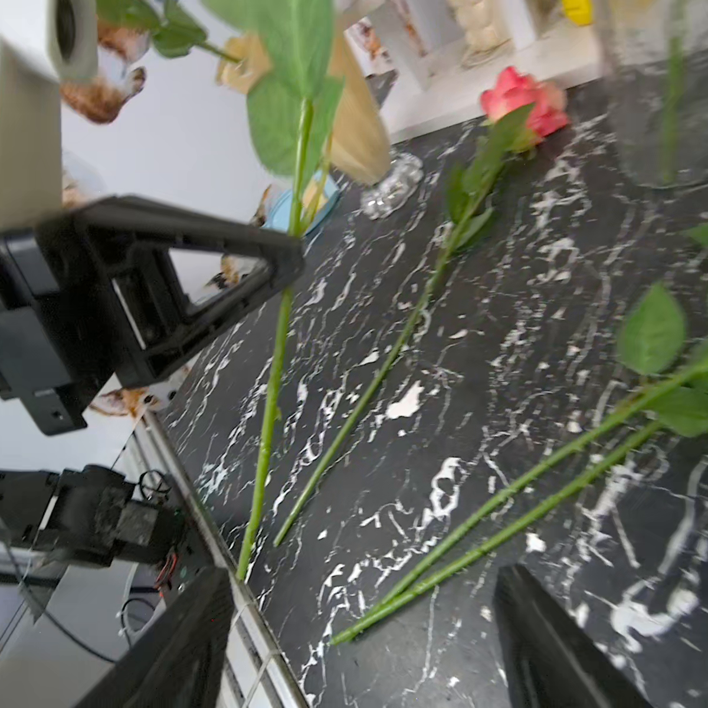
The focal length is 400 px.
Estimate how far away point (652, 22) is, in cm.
21.5
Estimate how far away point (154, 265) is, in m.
0.183
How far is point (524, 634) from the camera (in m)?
0.085
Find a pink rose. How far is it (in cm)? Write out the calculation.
Position in the image: (520, 89)
Opposite edges: (496, 83), (557, 129)
Size in pixels = √((557 − 496)² + (129 − 83)²) = 76 px
True size ≈ 7.2 cm
Distance = focal length × true size / size in pixels = 400 × 7.2 / 76 = 37.9 cm
